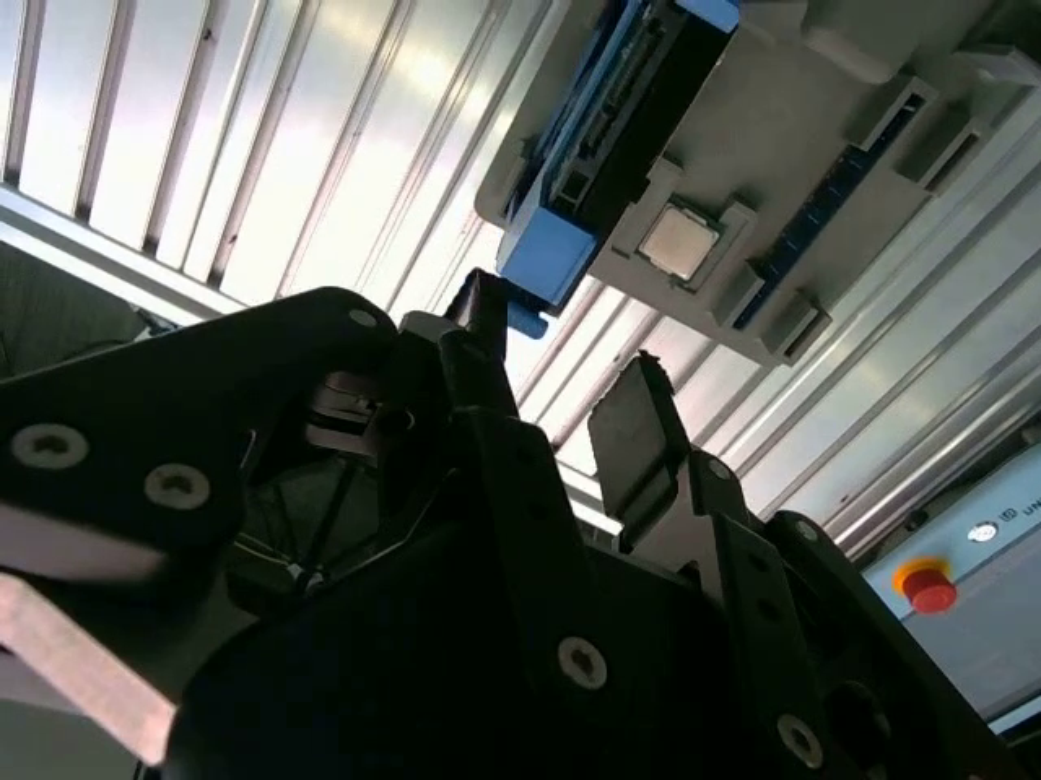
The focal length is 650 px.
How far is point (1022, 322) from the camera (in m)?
0.377
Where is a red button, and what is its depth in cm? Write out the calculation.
Location: (931, 592)
Opposite edges: (929, 569), (929, 613)
Size in pixels = 613 - 569 = 44 px
Actual size: about 2.9 cm
Distance from the camera = focal length * actual size / size in pixels = 650 * 2.9 / 44 = 42.8 cm
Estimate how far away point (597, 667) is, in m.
0.065
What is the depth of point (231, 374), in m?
0.083
